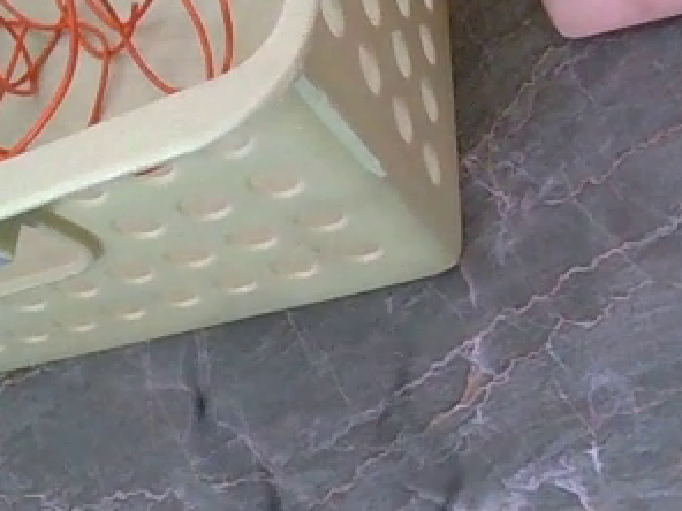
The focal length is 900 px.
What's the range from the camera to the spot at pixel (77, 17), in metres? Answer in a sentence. The spot at pixel (77, 17) has a depth from the camera of 0.291 m.
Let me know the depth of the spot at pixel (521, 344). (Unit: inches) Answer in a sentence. Seen from the camera, the spot at pixel (521, 344) lies at a depth of 7.0 in.
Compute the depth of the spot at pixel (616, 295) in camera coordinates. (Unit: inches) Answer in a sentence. The camera sees the spot at pixel (616, 295) at a depth of 6.8 in.
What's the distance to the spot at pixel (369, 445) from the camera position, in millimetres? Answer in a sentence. Along the camera's viewing axis, the spot at pixel (369, 445) is 183 mm out.
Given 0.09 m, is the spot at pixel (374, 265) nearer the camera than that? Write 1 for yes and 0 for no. 0
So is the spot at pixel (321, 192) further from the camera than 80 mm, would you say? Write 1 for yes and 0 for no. 1
